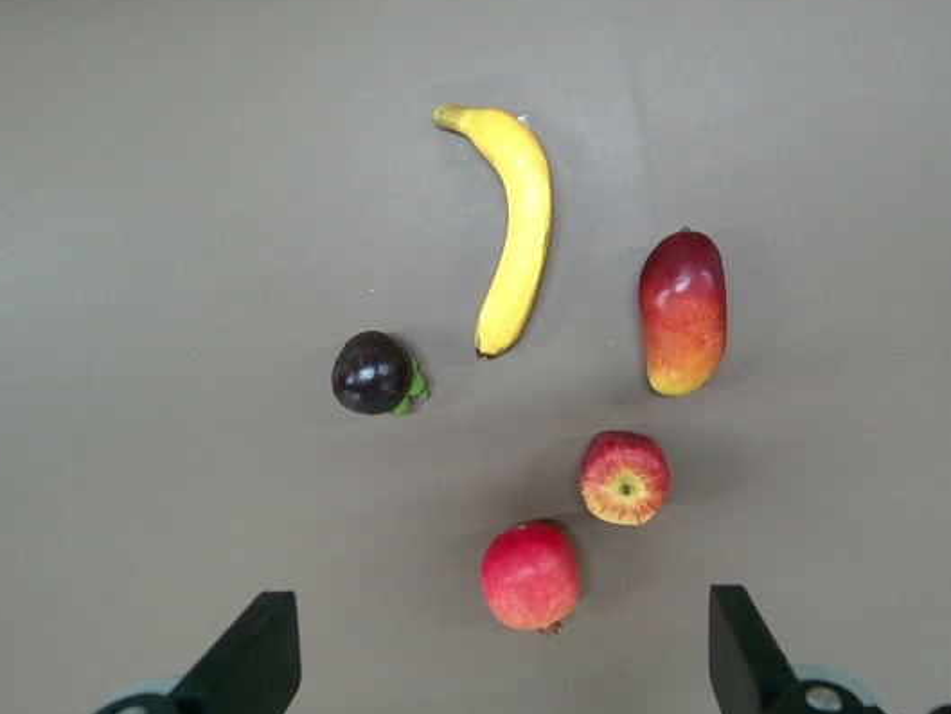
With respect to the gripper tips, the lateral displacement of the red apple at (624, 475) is 6.1 cm right.
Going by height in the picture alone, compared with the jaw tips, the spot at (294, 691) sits lower.
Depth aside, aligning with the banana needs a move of 2.2 cm left and 17.3 cm up.
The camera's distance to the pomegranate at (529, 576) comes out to 51.3 cm.
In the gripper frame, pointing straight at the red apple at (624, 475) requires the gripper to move down.
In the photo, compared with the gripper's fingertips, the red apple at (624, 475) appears higher.
